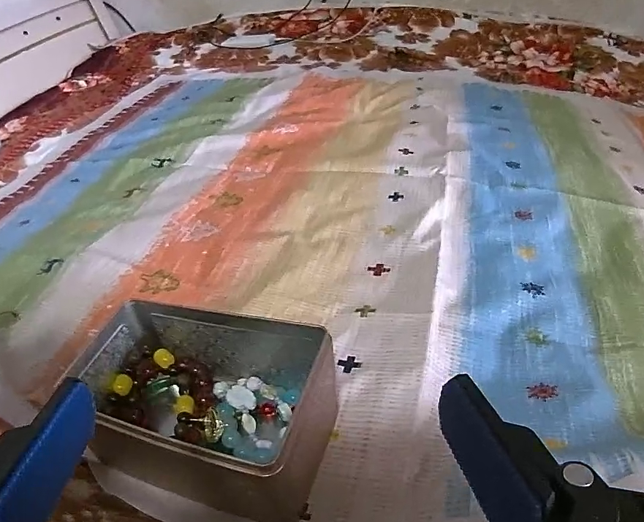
(1) the spot at pixel <618, 104> further from lens than the spot at pixel <426, 353>
Solution: Yes.
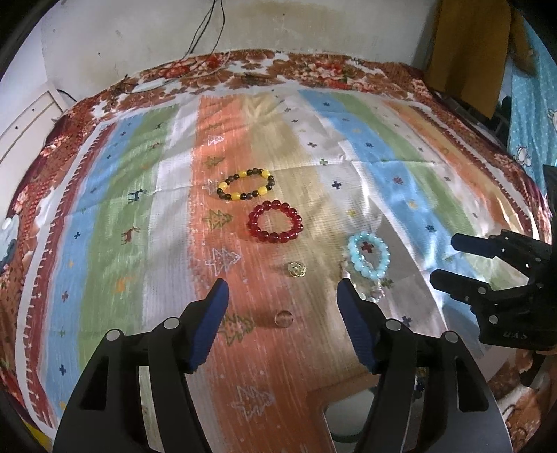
(2) the spot at pixel <224, 136> further from lens than the spot at pixel <194, 217>
Solution: Yes.
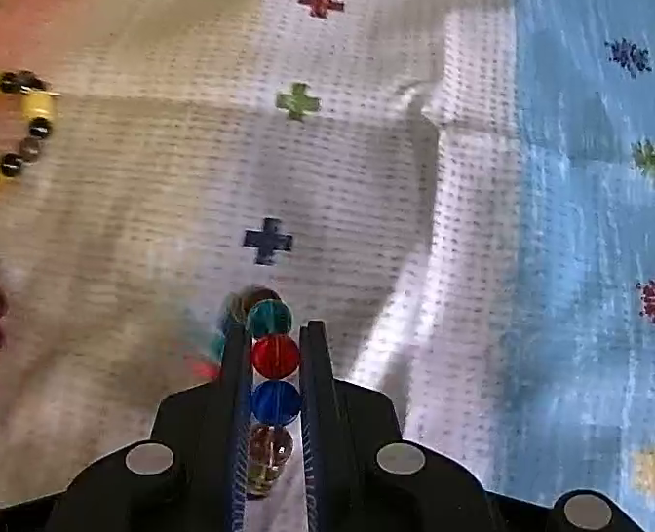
(3) the spot at pixel <453, 19> further from lens than the spot at pixel <418, 362>
Solution: Yes.
